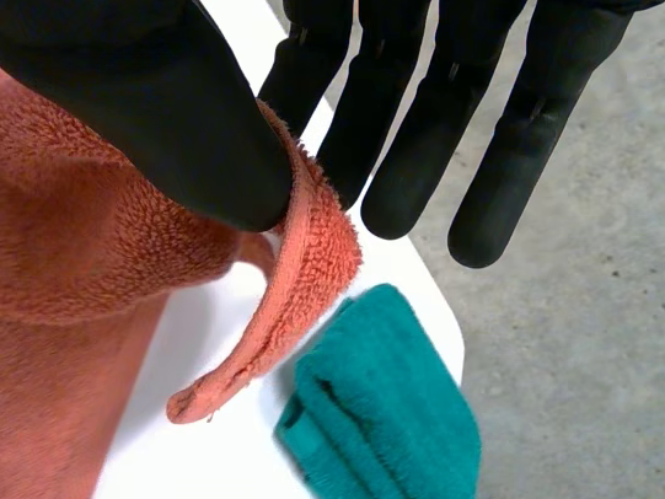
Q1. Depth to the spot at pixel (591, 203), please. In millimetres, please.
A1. 582

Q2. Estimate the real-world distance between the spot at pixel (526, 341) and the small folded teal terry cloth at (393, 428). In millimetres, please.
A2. 459

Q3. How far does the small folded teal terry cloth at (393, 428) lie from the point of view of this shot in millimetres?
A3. 282

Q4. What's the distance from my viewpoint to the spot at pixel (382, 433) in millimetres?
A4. 279

